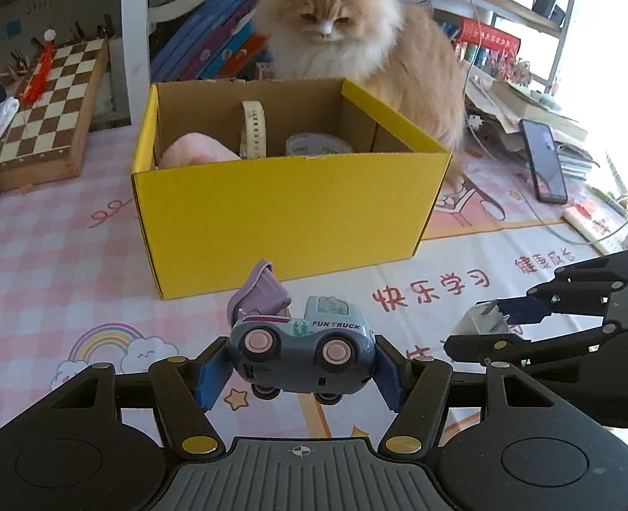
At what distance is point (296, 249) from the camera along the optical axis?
266mm

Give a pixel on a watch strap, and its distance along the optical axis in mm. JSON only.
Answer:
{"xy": [254, 129], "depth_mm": 342}

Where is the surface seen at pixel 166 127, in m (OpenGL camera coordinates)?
(-0.168, 0.147, -0.353)

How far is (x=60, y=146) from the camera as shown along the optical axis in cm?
33.4

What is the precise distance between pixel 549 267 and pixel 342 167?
12.22 inches

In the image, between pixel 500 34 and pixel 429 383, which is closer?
pixel 429 383

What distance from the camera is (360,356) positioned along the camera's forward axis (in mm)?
117

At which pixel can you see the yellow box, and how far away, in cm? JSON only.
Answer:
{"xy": [293, 213], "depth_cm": 24.0}

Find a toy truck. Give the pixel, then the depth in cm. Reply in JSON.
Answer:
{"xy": [300, 350], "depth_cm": 11.8}

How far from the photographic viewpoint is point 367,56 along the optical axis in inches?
14.80

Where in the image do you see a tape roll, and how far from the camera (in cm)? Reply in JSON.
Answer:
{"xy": [316, 144], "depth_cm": 41.1}

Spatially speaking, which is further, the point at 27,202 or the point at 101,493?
the point at 27,202

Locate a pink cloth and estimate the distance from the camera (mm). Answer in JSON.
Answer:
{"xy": [195, 154], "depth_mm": 268}

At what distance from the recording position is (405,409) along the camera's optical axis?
0.073 meters

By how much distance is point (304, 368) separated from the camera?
0.119 metres

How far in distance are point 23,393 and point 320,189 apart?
0.878ft

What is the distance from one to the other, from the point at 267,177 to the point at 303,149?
0.685 ft

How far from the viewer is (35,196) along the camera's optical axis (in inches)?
13.13

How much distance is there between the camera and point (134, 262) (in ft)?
0.926

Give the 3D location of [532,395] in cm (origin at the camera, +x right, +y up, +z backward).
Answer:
(5.9, -3.7, -7.4)

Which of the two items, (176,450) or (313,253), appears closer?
(176,450)

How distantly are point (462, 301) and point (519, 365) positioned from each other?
6.35 inches
